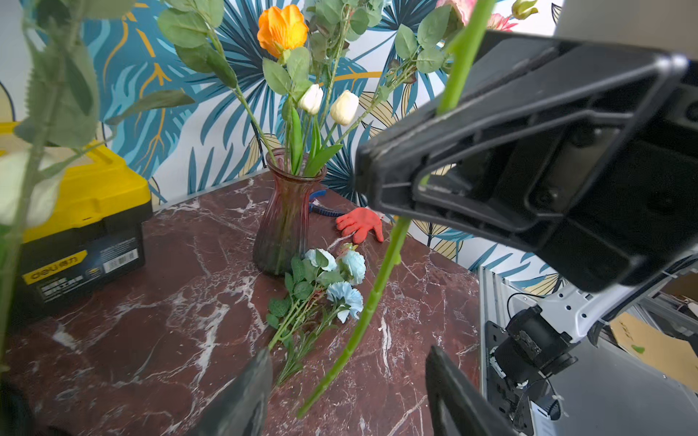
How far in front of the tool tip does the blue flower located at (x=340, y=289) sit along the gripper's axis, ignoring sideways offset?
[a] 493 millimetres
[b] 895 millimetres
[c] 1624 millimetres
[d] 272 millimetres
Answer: d
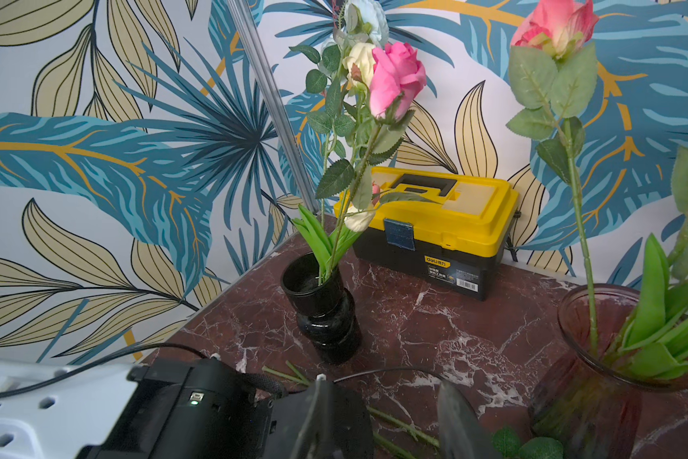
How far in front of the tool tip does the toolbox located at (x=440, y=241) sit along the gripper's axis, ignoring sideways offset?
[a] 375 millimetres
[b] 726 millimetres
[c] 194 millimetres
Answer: a
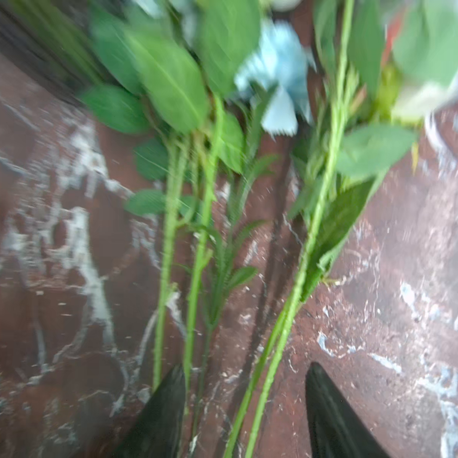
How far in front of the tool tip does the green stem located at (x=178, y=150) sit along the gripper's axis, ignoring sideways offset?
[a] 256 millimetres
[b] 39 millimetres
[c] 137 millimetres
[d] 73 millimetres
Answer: c
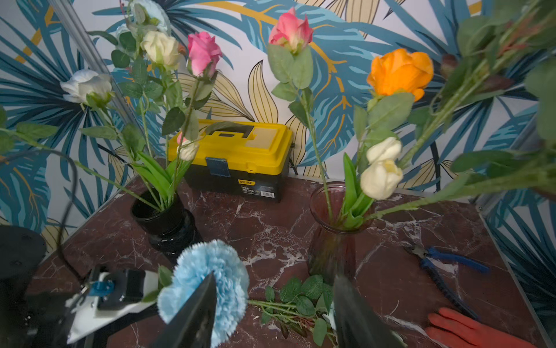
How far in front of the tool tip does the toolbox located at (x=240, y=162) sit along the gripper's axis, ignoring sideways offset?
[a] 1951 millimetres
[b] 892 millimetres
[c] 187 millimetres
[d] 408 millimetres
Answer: d
